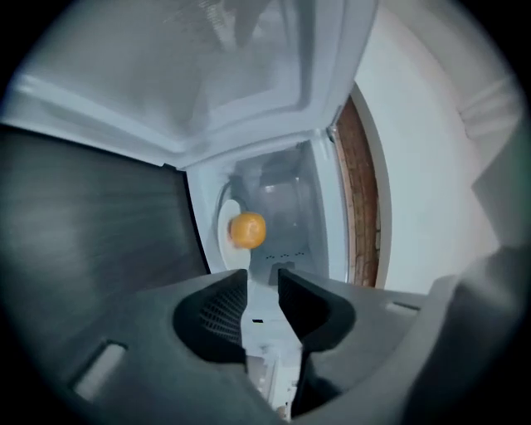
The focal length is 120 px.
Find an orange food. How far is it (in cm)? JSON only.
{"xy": [247, 226], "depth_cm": 21.3}
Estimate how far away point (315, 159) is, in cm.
15.6
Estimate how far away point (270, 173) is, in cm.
40.8
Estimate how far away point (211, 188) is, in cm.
21.2
